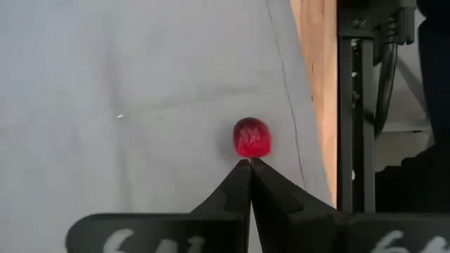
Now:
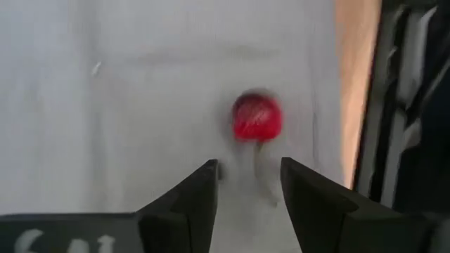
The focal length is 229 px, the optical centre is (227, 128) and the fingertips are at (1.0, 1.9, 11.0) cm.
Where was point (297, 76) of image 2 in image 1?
[277, 104]
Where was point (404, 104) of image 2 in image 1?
[372, 114]
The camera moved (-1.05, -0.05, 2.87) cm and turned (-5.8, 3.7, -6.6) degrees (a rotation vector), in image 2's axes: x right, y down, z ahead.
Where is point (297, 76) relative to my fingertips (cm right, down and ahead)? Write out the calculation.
Match in image 1: (277, 104)
Lens distortion: small
Corrected for the turn = (277, 104) rotated by (5.8, -3.7, 6.6) degrees = (266, 86)
Disparity in x = 266 - 297 = -31 px
Pixels from centre = 266 - 227 = 39 px
Depth = (focal length × move right - pixels from centre × move ahead) / disparity = (229 × (-1.05) - 39 × 2.87) / (-31) = (-240.45 - 111.93) / (-31) = -352.38 / (-31) = 11.4 cm
Right of the camera = (x - centre x) × depth / focal length = (297 - 227) × 11.4 / 229 = 3.5 cm
Down from the camera = (y - centre y) × depth / focal length = (76 - 128) × 11.4 / 229 = -2.6 cm
From the fingertips = (right, down, depth) - fingertips = (3.5, -2.6, 11.4) - (1.0, 1.9, 11.0) = (2.5, -4.5, 0.4) cm
Between the fingers? no
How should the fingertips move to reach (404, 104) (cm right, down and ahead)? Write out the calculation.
Match in image 1: (372, 114)
Lens distortion: small
Corrected for the turn = (372, 114) rotated by (5.8, -3.7, 6.6) degrees = (355, 107)
Disparity in x = 355 - 404 = -49 px
Pixels from centre = 355 - 227 = 128 px
Depth = (focal length × move right - pixels from centre × move ahead) / disparity = (229 × (-1.05) - 128 × 2.87) / (-49) = (-240.45 - 367.36) / (-49) = -607.81 / (-49) = 12.4 cm
Right of the camera ≈ 9.8 cm
Down from the camera ≈ -1.3 cm
From the fingertips = (right, down, depth) - fingertips = (9.8, -1.3, 12.4) - (1.0, 1.9, 11.0) = (8.8, -3.2, 1.4) cm
Between the fingers? no
